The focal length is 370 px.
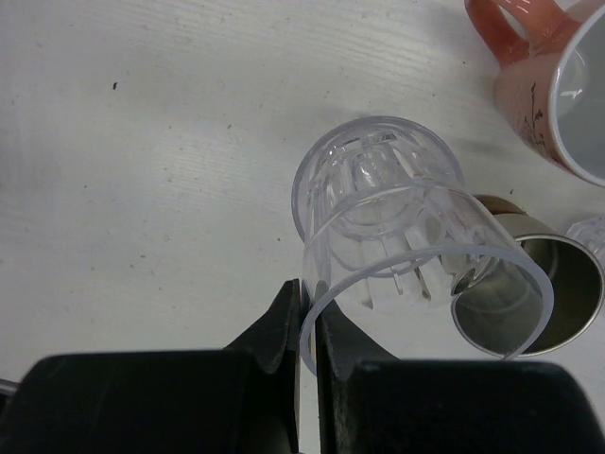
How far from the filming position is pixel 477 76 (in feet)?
0.764

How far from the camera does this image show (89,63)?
252 millimetres

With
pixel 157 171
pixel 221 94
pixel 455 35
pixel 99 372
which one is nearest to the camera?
pixel 99 372

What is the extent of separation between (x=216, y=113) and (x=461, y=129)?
0.549 ft

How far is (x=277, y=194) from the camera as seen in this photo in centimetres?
27.7

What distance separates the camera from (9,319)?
35.0 centimetres

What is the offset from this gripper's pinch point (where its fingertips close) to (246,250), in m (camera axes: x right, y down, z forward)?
(-0.049, -0.004, 0.148)

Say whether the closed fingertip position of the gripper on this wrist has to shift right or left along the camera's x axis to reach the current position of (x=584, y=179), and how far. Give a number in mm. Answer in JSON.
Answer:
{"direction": "right", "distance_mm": 116}

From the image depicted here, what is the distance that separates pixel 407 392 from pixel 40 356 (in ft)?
1.465

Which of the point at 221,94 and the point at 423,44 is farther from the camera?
the point at 221,94

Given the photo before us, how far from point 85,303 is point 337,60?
29.8 centimetres

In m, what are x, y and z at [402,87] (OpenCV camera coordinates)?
(0.060, -0.094, 0.240)

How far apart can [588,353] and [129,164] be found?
39.7 cm

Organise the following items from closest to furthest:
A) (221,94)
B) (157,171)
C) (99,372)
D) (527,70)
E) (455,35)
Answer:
(99,372)
(527,70)
(455,35)
(221,94)
(157,171)

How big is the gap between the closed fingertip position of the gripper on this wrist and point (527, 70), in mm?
137

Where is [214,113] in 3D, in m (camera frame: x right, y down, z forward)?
(-0.067, -0.083, 0.257)

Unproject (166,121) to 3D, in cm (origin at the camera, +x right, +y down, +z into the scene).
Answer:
(-10.2, -7.9, 26.3)

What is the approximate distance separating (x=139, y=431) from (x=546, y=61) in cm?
18.1

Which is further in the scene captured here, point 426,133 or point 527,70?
point 426,133

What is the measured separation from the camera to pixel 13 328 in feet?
1.161

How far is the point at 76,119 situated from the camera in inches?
10.56

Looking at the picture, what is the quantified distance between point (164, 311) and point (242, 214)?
12.2 cm

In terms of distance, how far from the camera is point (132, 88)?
0.256m

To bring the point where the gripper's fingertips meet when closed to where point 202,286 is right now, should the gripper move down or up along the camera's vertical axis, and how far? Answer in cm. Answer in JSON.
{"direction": "down", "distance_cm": 2.7}

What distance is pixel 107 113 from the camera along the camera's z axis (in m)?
0.264

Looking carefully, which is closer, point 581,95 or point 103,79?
point 581,95

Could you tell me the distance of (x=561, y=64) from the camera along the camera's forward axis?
13.9 cm
